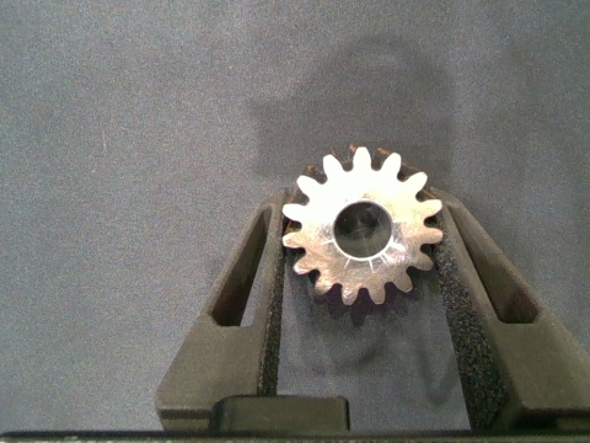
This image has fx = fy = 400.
Can you tell how far the smaller gear at (364, 228) is from the camera? (in millimetres)
Answer:
116 mm
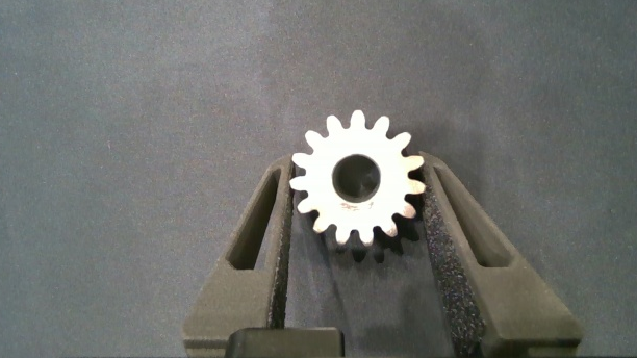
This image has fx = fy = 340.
Can you tell how far the spot at pixel (33, 169) is from the camera? (in millimetres)
Answer:
148 mm
